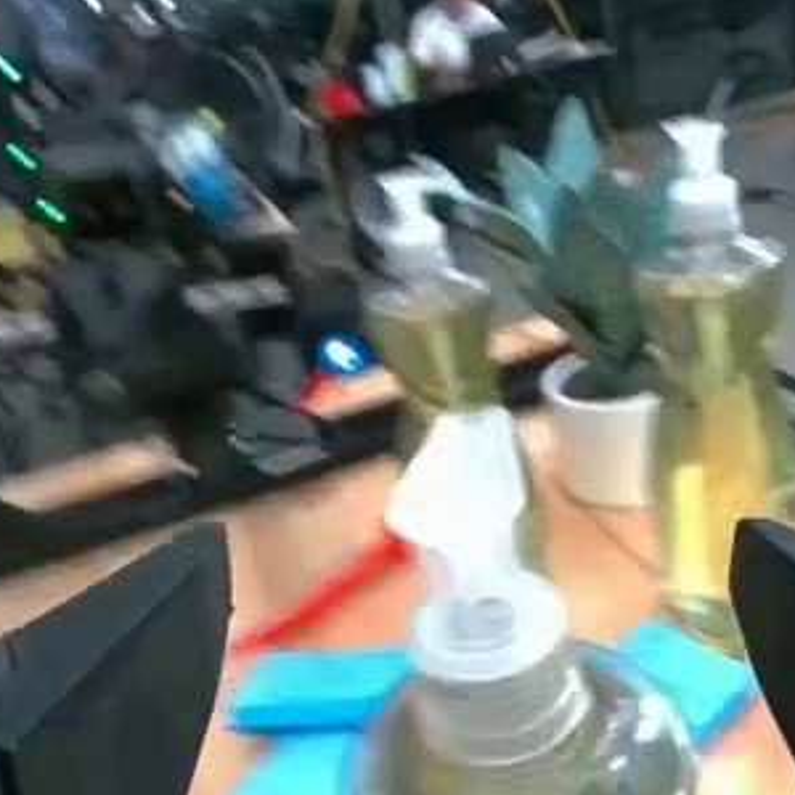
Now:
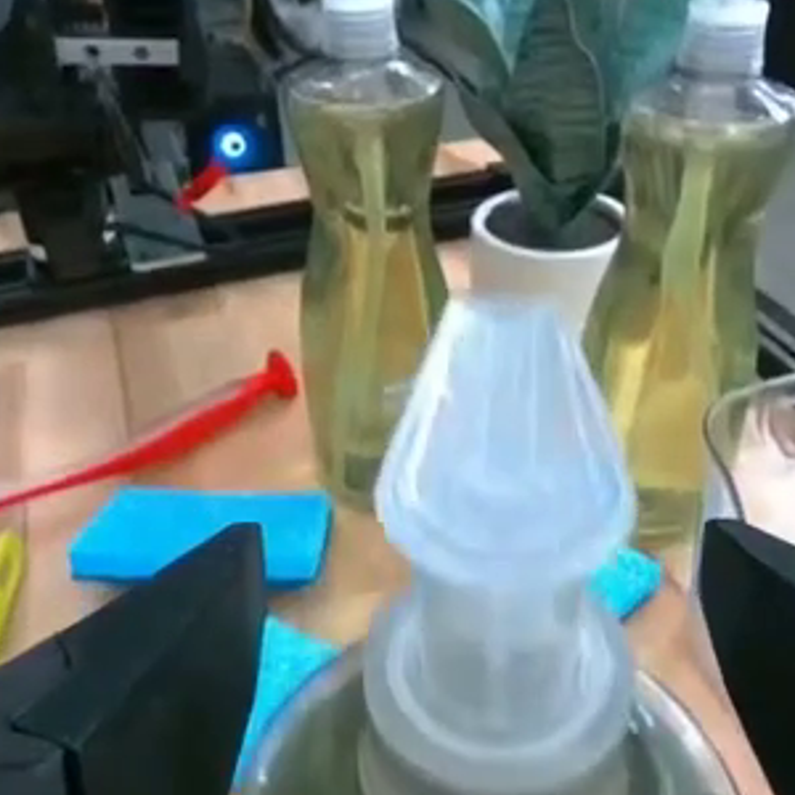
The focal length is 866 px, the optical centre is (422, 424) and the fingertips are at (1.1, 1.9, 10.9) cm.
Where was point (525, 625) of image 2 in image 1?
[486, 577]
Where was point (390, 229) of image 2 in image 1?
[464, 403]
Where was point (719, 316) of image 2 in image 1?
[761, 431]
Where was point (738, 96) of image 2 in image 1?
[727, 250]
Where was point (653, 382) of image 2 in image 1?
[715, 496]
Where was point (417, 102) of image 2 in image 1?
[469, 298]
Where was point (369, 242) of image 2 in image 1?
[448, 417]
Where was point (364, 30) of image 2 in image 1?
[416, 252]
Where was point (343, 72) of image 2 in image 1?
[406, 285]
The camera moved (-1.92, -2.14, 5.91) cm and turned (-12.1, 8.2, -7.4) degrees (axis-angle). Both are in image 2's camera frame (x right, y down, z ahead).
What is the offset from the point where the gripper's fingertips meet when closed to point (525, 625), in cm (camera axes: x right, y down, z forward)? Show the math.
Match in image 1: (486, 577)
Lens distortion: small
Corrected for the turn = (486, 577) rotated by (12.1, -8.2, 7.4) degrees = (353, 392)
Shift in y = 392 − 625 = -233 px
Pixels from centre = 392 − 424 = -32 px
Depth = (focal length × move down − pixels from centre × move ahead) / shift = (866 × (-2.14) − (-32) × 5.91) / (-233) = (-1853.24 − (-189.12)) / (-233) = -1664.12 / (-233) = 7.1 cm
Right of the camera = (x − centre x) × depth / focal length = (525 − 422) × 7.1 / 866 = 0.8 cm
Down from the camera = (y − centre y) × depth / focal length = (625 − 424) × 7.1 / 866 = 1.6 cm
Offset = (right, down, depth) − fingertips = (0.8, 1.6, 7.1) − (1.1, 1.9, 10.9) = (-0.3, -0.3, -3.8) cm
Between the fingers? maybe
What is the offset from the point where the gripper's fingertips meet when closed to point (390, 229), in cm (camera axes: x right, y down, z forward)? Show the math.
Match in image 1: (464, 403)
Lens distortion: small
Corrected for the turn = (464, 403) rotated by (12.1, -8.2, 7.4) degrees = (354, 214)
Shift in x = 354 − 390 = -36 px
Pixels from centre = 354 − 422 = -68 px
Depth = (focal length × move right − pixels from centre × move ahead) / shift = (866 × (-1.92) − (-68) × 5.91) / (-36) = (-1662.72 − (-401.88)) / (-36) = -1260.84 / (-36) = 35.0 cm
Right of the camera = (x − centre x) × depth / focal length = (390 − 422) × 35.0 / 866 = -1.3 cm
Down from the camera = (y − centre y) × depth / focal length = (229 − 424) × 35.0 / 866 = -7.9 cm
Offset = (right, down, depth) − fingertips = (-1.3, -7.9, 35.0) − (1.1, 1.9, 10.9) = (-2.4, -9.8, 24.1) cm
Between the fingers? no
